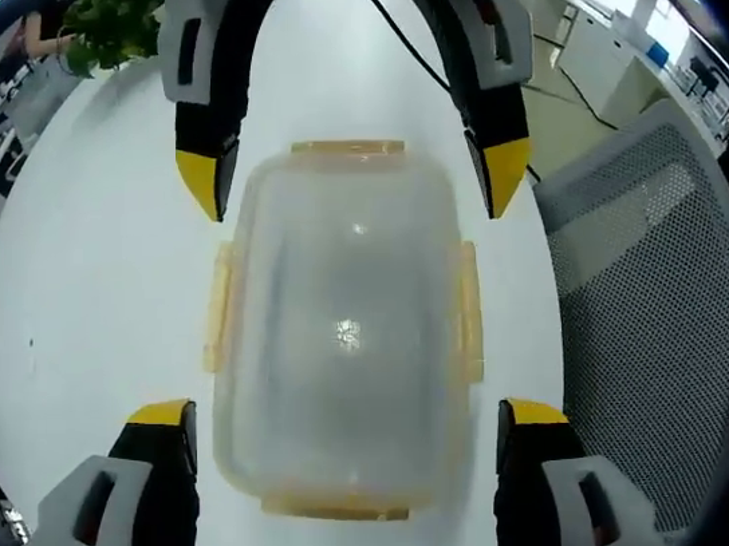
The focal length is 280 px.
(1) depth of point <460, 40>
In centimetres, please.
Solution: 6.3 centimetres
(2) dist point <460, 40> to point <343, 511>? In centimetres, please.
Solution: 24.5 centimetres
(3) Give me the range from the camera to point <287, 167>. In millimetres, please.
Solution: 223 millimetres
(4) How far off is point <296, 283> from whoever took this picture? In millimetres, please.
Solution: 190 millimetres
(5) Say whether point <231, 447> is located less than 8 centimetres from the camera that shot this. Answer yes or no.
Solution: No
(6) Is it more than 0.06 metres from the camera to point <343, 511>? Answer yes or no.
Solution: Yes
